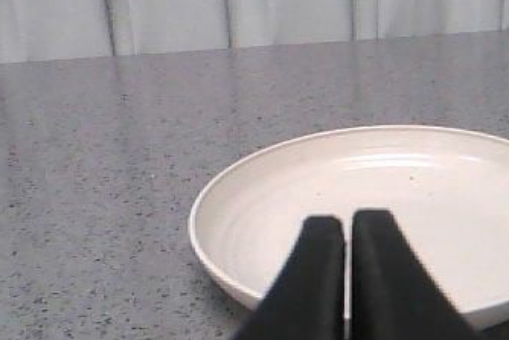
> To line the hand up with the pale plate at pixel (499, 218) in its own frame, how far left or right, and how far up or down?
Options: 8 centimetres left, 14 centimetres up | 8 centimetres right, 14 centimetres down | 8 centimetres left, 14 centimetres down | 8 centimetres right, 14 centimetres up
8 centimetres right, 14 centimetres down
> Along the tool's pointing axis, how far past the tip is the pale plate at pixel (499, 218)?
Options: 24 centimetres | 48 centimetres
24 centimetres
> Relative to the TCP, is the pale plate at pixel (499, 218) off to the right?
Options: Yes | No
Yes
